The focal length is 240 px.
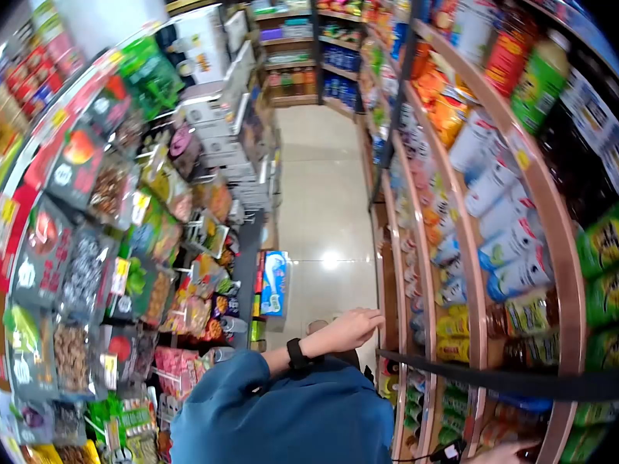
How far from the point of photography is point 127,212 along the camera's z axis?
37.7 centimetres

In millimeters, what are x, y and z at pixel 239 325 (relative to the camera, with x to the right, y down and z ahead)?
(-328, 441, 1034)

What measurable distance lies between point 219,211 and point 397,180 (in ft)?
2.57

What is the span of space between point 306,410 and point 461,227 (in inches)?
18.30

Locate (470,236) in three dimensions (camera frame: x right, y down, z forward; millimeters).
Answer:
(343, 7, 424)

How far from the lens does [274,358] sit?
1.177 feet

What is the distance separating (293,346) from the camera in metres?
0.37

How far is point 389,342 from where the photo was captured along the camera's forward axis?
1.03 meters

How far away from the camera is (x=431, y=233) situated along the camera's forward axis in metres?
0.68

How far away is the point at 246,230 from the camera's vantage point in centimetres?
128.4

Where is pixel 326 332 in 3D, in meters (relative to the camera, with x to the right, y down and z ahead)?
(0.031, 0.169, 0.376)

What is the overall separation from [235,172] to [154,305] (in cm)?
67.7

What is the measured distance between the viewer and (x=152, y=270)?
50.2 cm

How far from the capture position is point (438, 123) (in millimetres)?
508

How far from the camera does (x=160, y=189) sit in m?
0.51
